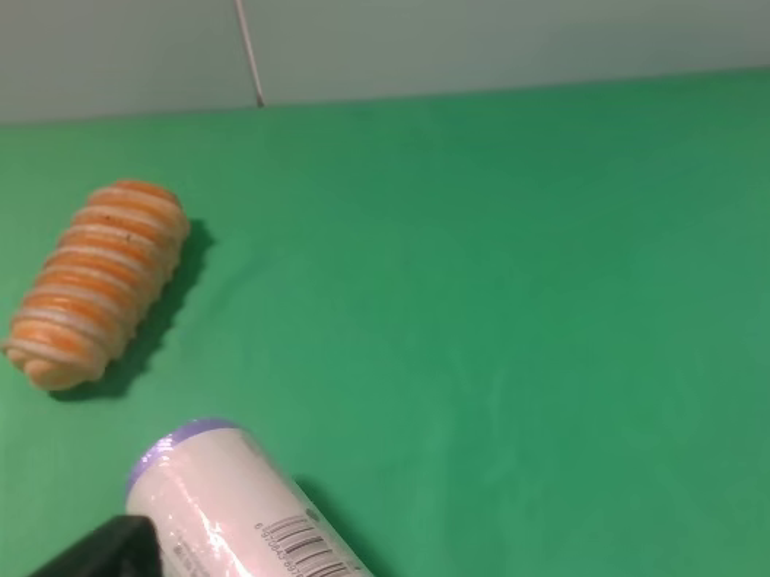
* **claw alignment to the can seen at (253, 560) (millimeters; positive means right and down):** -77, +136
